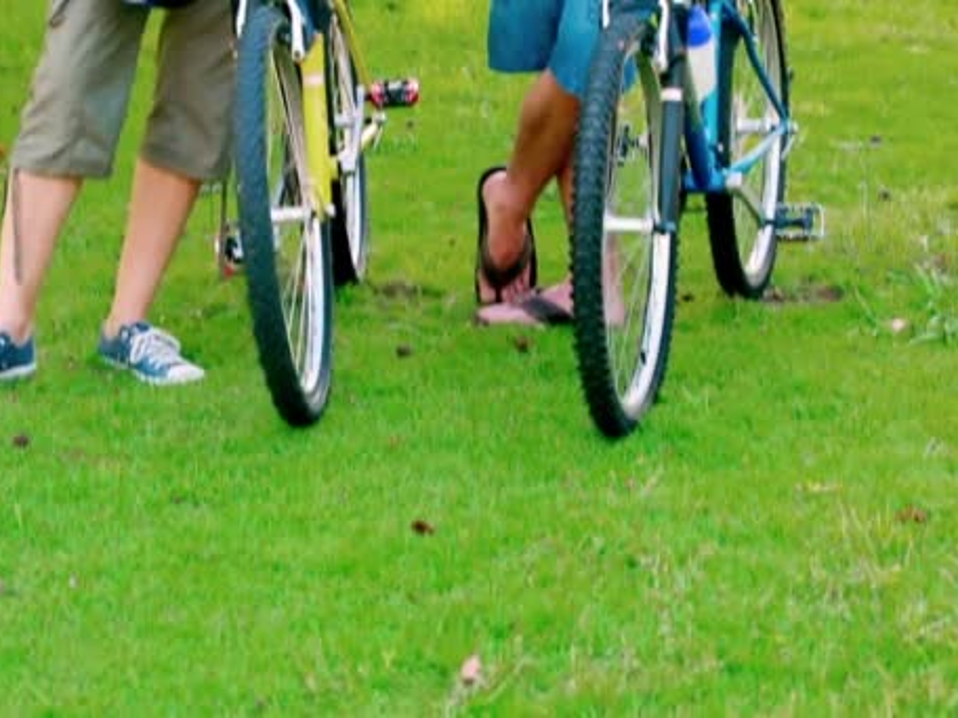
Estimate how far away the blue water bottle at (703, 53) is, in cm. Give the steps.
Edge pixels: (699, 6), (702, 102)
Real span ≈ 23.7 cm
Span in pixels = √((702 − 699)² + (102 − 6)²) = 96 px
Focal length ≈ 2290 px
Depth = focal length × real span ÷ span in pixels = 2290 × 23.7 ÷ 96 = 565.3 cm
